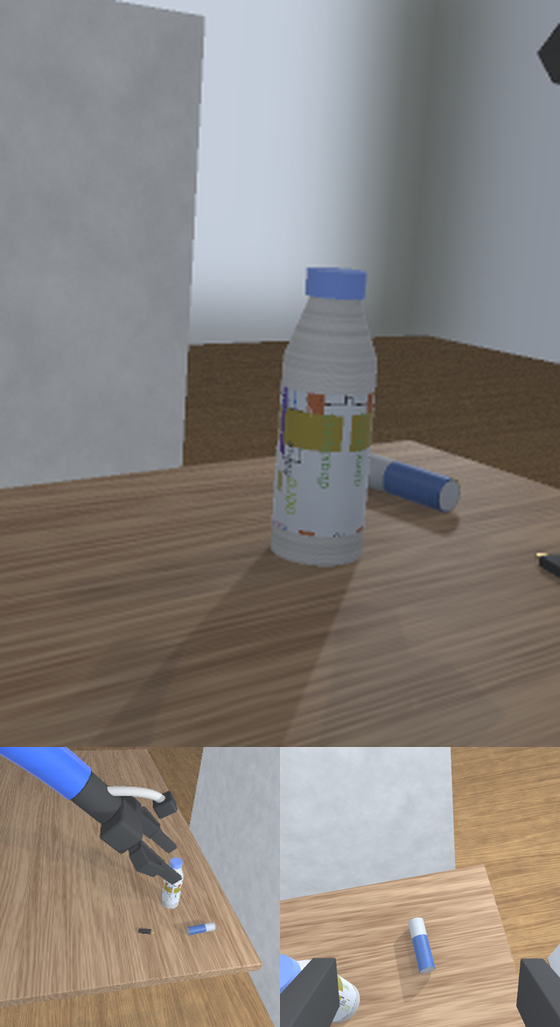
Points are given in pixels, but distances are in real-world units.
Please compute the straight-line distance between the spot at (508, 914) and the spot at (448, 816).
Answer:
About 0.525 m
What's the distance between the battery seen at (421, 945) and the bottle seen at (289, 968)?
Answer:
About 0.166 m
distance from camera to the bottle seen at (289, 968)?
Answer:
About 0.232 m
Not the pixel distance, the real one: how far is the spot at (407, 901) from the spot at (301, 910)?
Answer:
About 0.163 m
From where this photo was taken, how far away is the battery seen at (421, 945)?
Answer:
About 0.357 m
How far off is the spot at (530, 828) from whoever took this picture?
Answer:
About 1.340 m
